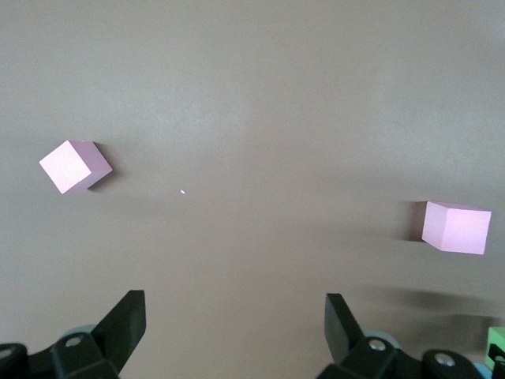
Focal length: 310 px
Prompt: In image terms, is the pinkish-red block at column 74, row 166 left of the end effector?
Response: yes

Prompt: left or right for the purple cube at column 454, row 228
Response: right

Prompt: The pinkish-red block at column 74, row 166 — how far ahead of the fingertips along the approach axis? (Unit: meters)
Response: 0.299 m

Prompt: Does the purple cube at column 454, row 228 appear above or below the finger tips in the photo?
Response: above

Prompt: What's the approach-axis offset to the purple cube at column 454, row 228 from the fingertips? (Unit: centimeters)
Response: 26.2 cm

